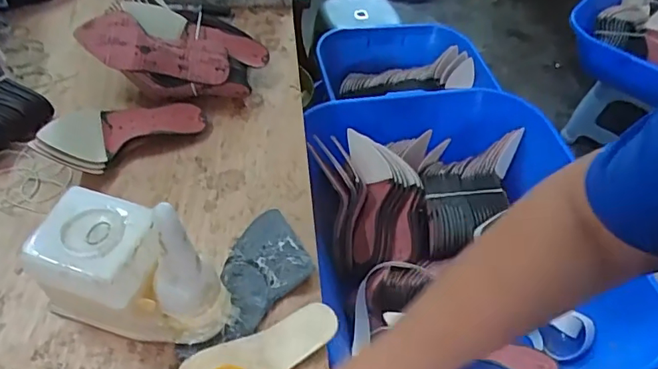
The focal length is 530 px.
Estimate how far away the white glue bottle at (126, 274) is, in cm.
58.0
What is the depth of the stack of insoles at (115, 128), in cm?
76.0
